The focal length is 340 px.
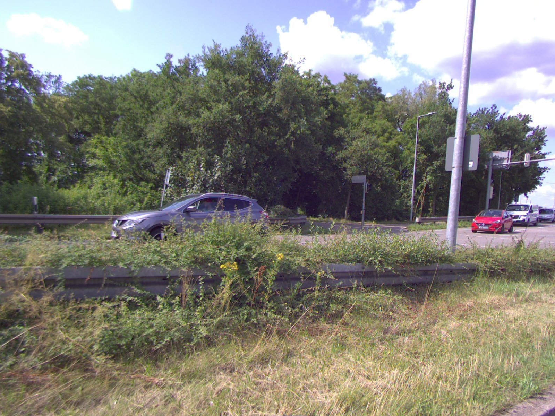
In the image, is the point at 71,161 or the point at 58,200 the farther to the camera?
the point at 71,161

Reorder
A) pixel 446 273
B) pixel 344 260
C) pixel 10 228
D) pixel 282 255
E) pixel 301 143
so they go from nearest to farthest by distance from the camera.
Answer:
pixel 282 255 < pixel 344 260 < pixel 446 273 < pixel 10 228 < pixel 301 143

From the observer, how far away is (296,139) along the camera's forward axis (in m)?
19.3

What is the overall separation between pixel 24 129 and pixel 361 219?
2870 centimetres

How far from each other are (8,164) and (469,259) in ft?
110

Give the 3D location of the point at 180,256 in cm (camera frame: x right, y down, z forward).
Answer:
(-95, 46, 340)

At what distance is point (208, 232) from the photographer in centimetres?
381

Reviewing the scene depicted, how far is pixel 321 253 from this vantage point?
431 centimetres

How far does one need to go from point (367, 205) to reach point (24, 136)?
95.0 ft

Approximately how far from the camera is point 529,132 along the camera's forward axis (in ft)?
142

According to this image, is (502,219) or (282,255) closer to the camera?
(282,255)

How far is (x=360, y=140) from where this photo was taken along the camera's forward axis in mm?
25795

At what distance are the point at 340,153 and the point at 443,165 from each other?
19896 millimetres

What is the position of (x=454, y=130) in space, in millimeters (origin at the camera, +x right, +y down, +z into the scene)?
(3156, -1317, 5942)

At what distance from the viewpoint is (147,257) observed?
10.8 ft

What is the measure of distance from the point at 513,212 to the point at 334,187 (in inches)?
627

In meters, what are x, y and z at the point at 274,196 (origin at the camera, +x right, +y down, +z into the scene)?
(-0.17, -0.64, 19.36)

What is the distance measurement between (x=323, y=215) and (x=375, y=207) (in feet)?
14.6

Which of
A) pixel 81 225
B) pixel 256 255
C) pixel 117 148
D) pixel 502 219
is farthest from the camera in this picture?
pixel 117 148

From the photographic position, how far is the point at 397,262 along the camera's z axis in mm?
4862

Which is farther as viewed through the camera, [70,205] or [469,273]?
[70,205]

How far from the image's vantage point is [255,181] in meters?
19.4

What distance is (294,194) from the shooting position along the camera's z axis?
118 feet
